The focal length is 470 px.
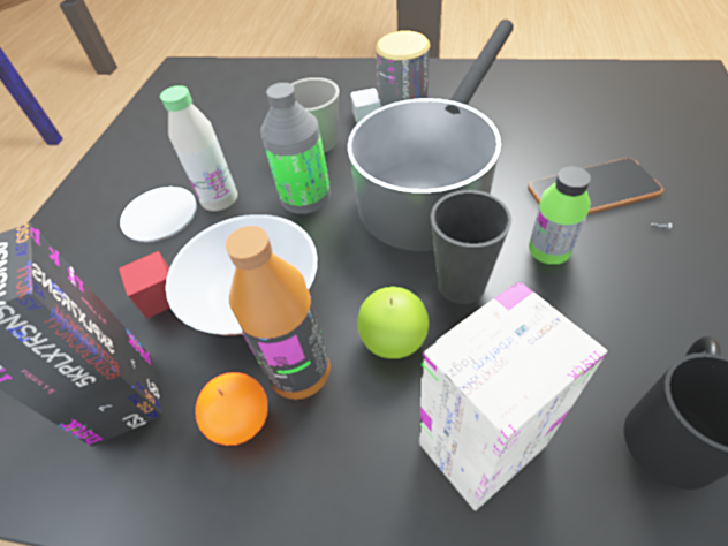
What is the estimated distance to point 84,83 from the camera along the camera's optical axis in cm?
218.3

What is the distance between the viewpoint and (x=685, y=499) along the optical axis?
1.228 ft

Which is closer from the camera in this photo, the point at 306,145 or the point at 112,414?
the point at 112,414

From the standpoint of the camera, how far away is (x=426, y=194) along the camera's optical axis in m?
0.484

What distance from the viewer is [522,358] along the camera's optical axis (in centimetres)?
27.8

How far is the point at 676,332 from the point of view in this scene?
46.5 cm

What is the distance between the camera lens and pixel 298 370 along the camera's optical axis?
41.3 centimetres

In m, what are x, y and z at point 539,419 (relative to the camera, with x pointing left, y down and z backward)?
(-0.105, 0.088, -0.281)

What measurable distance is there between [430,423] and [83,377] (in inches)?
10.74

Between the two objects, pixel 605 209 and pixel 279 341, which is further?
pixel 605 209

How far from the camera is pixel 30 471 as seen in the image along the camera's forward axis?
0.432 metres

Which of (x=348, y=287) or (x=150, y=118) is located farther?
(x=150, y=118)

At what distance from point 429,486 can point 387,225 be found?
10.88 inches

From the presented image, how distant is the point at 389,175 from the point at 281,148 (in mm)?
167

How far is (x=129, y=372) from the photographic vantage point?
41.4 centimetres

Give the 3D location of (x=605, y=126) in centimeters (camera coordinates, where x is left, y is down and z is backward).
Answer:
(-34.5, -21.0, -67.5)

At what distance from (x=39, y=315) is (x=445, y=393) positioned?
0.270 meters
